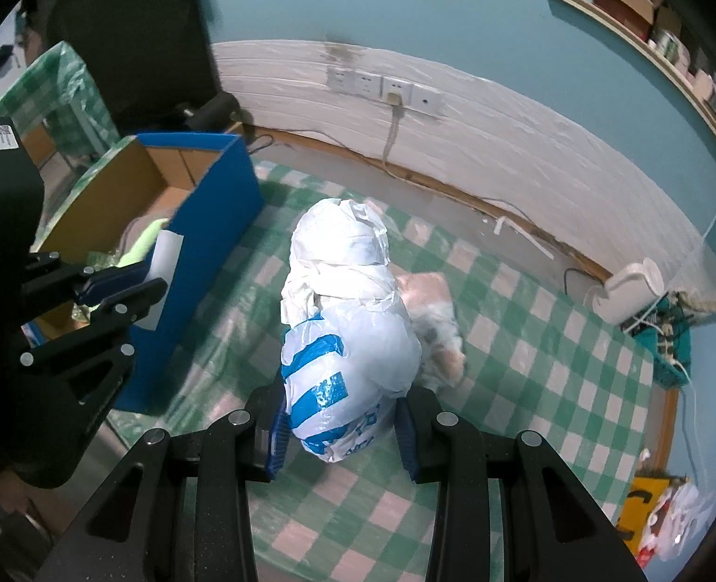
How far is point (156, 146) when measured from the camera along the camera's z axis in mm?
309

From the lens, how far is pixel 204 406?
0.761 ft

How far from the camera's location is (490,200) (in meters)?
0.819

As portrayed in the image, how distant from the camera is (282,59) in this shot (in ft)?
2.198

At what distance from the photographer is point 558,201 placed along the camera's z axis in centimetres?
67.4

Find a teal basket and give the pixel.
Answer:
(669,344)

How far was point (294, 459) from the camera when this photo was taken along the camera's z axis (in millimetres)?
231

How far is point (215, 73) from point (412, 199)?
0.894 m

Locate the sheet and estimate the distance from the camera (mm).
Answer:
(165, 265), 163 mm

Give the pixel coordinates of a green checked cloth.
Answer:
(542, 377)

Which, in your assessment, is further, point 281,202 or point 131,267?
point 281,202

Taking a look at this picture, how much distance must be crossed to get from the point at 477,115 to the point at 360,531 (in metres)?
0.849

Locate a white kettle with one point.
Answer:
(631, 293)

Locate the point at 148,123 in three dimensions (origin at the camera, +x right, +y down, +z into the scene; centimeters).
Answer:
(-68.6, -56.5, 65.1)

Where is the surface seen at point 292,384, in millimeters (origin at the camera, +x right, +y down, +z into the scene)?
(-19, 28, 82)

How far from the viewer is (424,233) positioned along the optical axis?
0.327 meters

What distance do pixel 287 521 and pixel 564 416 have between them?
32.3 cm

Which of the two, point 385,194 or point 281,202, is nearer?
point 281,202

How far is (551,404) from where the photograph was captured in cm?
26.4

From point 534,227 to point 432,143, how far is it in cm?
42.1
